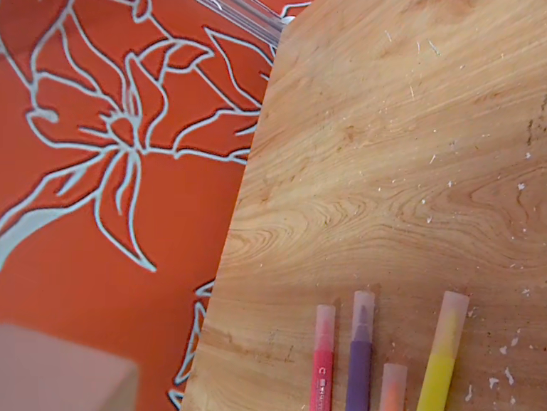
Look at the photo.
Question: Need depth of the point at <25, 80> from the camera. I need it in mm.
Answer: 709 mm, roughly.

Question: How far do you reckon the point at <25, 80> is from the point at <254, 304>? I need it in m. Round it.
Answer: The distance is about 0.39 m.

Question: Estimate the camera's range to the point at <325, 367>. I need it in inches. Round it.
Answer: Roughly 15 in from the viewpoint.

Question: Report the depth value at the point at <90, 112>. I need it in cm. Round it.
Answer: Its depth is about 73 cm.

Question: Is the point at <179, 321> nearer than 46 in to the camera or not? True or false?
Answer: True.

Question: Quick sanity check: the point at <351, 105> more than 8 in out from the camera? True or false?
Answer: True.

